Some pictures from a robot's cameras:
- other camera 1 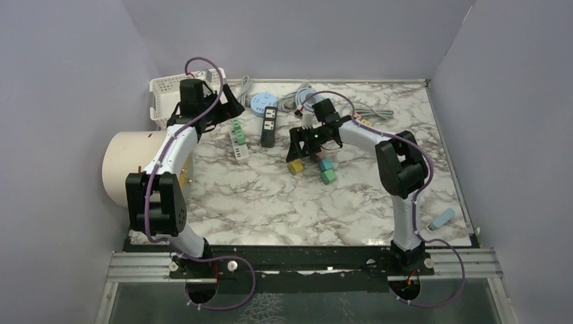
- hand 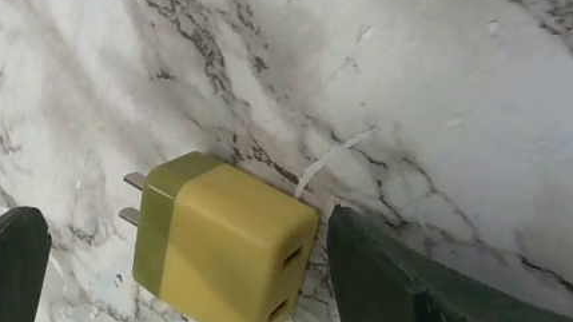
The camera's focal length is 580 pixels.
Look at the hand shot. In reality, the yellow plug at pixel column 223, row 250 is 5 cm wide.
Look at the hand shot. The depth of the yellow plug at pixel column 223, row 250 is 15 cm.
